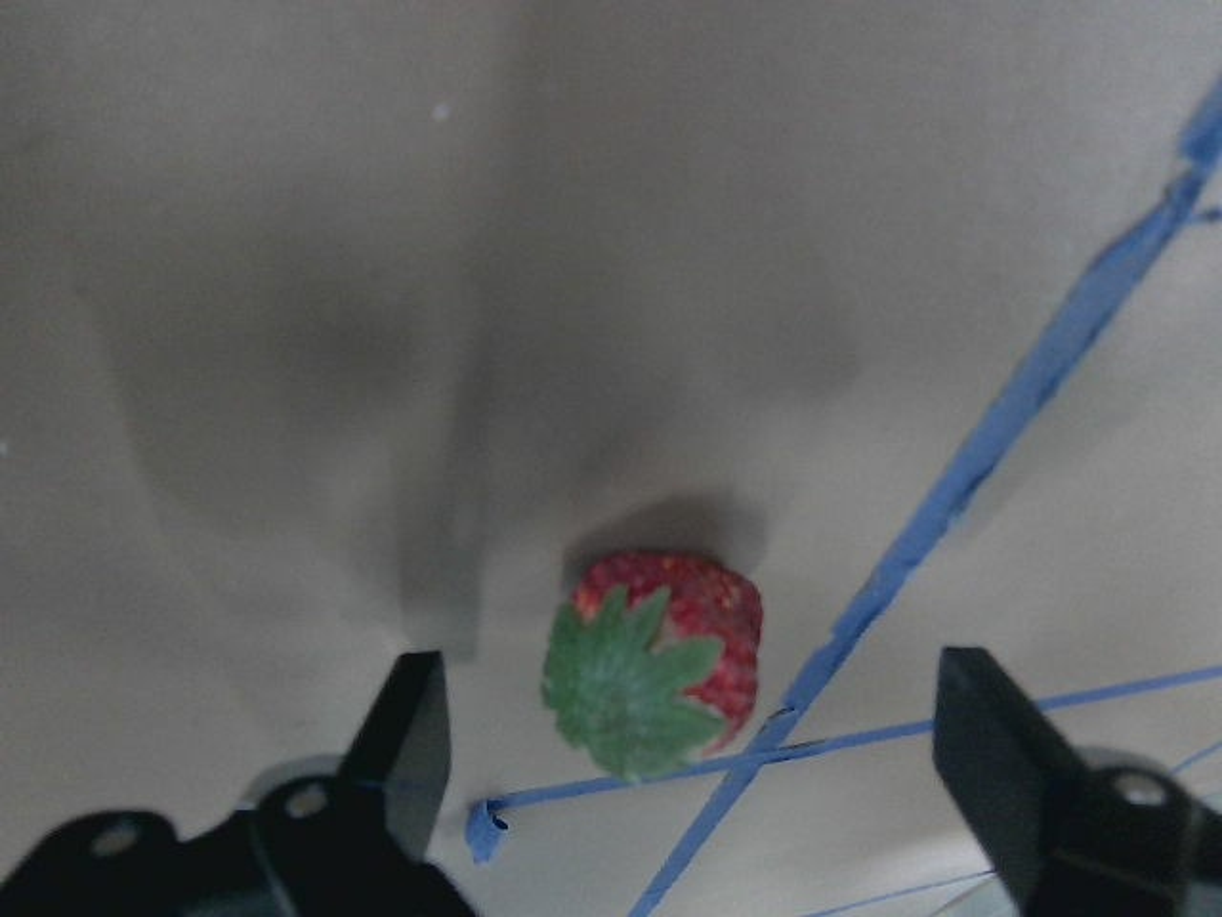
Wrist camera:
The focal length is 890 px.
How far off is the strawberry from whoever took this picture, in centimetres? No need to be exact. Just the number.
12
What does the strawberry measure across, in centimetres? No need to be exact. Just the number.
3
